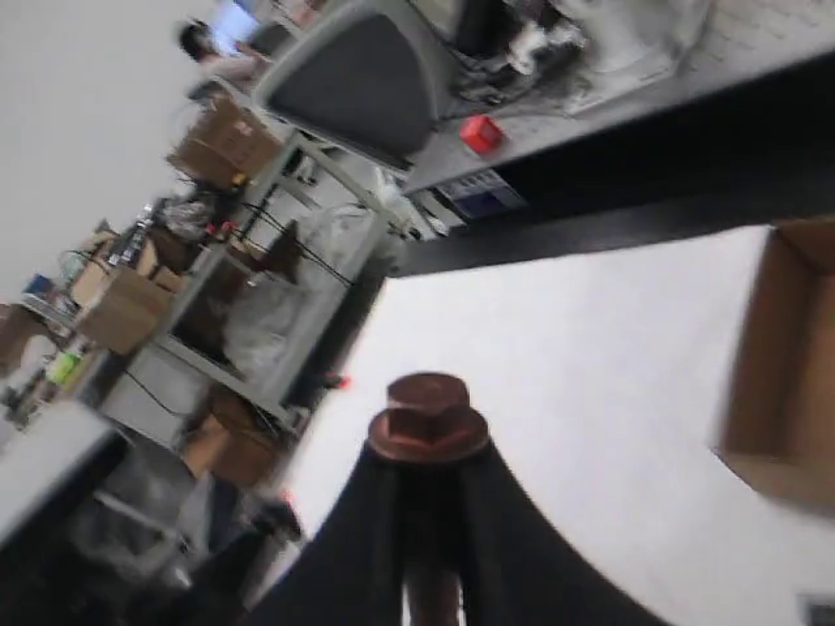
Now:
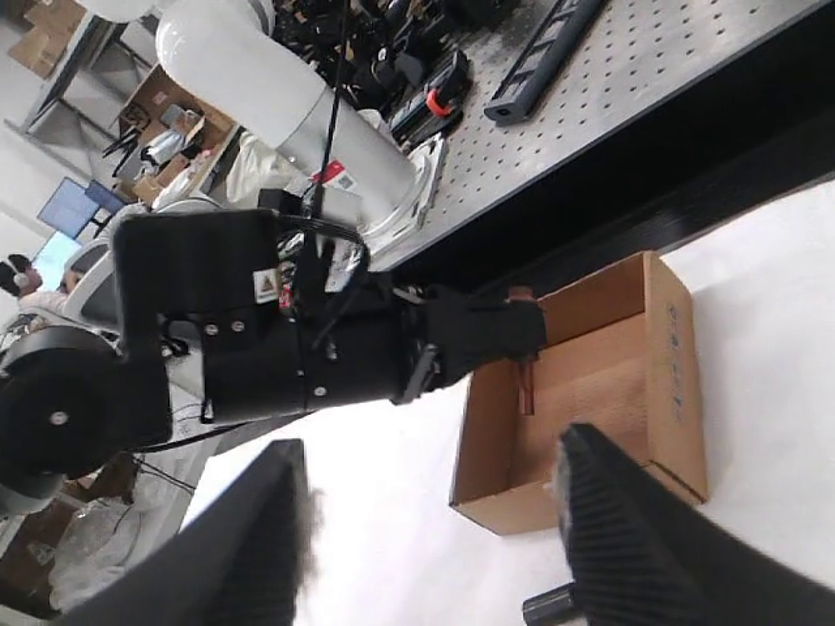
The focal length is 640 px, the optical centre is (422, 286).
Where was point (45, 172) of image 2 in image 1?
out of view
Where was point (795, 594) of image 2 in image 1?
on the gripper
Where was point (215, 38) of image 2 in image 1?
out of view
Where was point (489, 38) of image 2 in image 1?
out of view
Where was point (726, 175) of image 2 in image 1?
out of view
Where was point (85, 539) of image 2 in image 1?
[254, 304]
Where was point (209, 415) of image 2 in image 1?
moved
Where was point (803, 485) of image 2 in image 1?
out of view
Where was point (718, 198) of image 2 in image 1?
out of view
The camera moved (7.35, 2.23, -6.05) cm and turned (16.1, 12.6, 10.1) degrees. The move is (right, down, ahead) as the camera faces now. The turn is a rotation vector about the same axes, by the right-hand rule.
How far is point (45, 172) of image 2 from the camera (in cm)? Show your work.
Same point in image 1: out of view, so can't triangulate
Estimated depth ≈ 470.3 cm
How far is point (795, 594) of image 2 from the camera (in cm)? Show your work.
Same point in image 1: it moves with the camera, so can't triangulate
Estimated depth ≈ 6.7 cm
